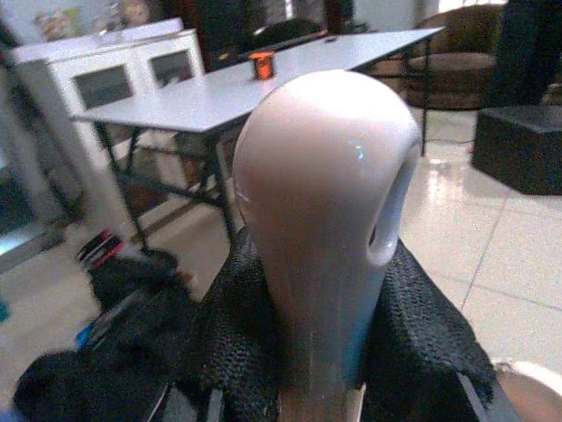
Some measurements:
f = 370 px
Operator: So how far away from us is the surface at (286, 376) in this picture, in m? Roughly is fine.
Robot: 0.07 meters
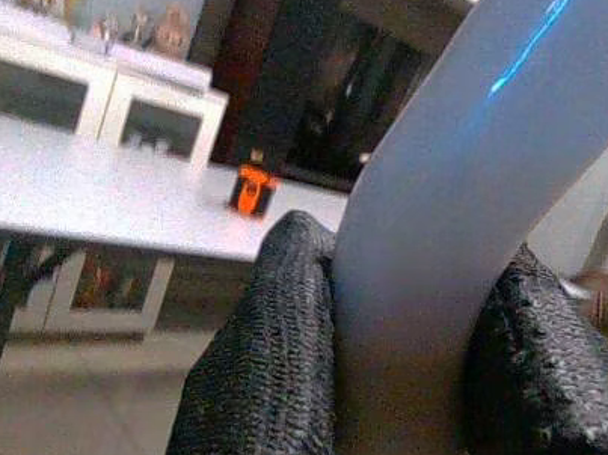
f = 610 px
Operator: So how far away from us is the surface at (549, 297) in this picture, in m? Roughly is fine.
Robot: 0.07 meters
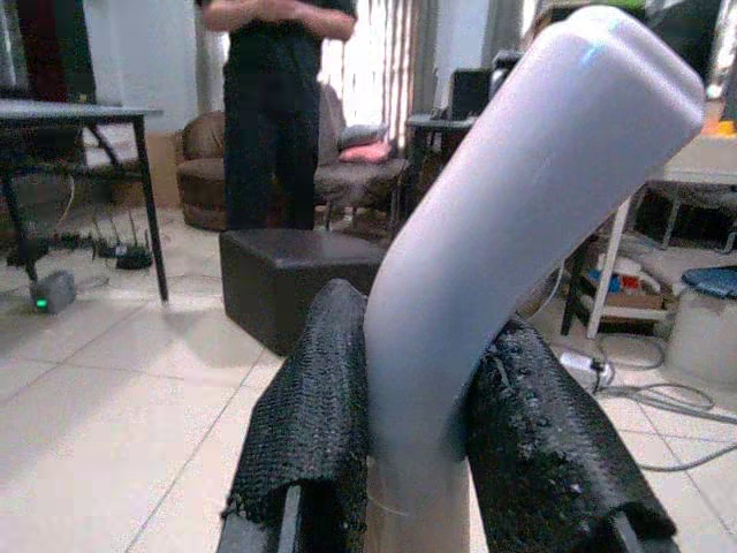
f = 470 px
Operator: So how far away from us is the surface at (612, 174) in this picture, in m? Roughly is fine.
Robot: 0.06 meters
